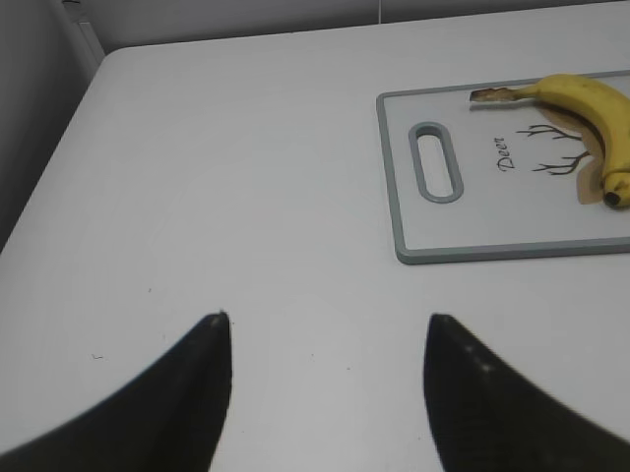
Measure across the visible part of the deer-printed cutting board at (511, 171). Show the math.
Real size: about 19.2 cm
Endpoints: (387, 183), (600, 163)
Size in pixels = sqrt((600 - 387)^2 + (183 - 163)^2) = 214 px
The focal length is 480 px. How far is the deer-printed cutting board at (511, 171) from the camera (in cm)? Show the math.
Depth = focal length * real size / size in pixels = 480 * 19.2 / 214 = 43.1 cm
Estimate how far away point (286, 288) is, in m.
0.398
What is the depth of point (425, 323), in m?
0.365
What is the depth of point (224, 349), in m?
0.111
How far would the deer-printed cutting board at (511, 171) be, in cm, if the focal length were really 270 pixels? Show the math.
Depth = focal length * real size / size in pixels = 270 * 19.2 / 214 = 24.2 cm
